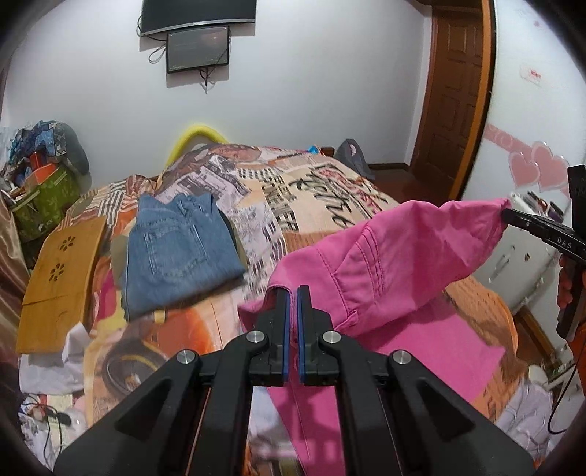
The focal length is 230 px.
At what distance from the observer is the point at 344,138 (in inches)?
71.10

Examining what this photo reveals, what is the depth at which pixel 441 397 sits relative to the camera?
0.043 metres

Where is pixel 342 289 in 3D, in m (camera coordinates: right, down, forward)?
(0.029, 0.032, 0.129)

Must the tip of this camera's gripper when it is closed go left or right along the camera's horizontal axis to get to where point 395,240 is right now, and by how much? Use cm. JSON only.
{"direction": "right", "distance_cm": 7.3}

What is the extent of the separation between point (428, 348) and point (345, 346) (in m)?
0.242

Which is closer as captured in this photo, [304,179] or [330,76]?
[304,179]

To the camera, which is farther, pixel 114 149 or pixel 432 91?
pixel 432 91

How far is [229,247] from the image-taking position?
389 mm

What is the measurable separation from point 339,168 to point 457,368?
65.3 centimetres

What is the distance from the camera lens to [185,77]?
1.036m

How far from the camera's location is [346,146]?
1.734 metres

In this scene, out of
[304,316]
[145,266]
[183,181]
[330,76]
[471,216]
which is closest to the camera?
[304,316]

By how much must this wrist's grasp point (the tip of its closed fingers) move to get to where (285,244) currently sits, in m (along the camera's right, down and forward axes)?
(-0.014, -0.019, 0.271)

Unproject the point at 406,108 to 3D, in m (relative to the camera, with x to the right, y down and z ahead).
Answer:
(1.153, -1.304, 1.817)

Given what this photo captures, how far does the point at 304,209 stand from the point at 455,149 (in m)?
1.964

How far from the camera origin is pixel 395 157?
218.7cm

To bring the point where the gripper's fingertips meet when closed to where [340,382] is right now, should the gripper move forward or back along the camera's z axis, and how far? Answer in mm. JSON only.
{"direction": "back", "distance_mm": 70}

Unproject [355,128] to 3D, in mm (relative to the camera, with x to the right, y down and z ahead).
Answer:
(541, -949, 1776)

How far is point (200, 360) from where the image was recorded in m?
0.066

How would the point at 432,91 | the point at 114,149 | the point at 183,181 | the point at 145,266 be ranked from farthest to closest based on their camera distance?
1. the point at 432,91
2. the point at 114,149
3. the point at 183,181
4. the point at 145,266

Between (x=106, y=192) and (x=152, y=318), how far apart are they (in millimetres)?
825

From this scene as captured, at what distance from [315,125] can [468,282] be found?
5.245ft

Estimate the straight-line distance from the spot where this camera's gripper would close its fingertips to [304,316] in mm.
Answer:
43

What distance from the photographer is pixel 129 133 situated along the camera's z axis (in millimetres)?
1078

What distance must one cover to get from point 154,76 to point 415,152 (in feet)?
8.078

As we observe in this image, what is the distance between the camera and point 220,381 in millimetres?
55

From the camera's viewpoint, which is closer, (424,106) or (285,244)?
(285,244)
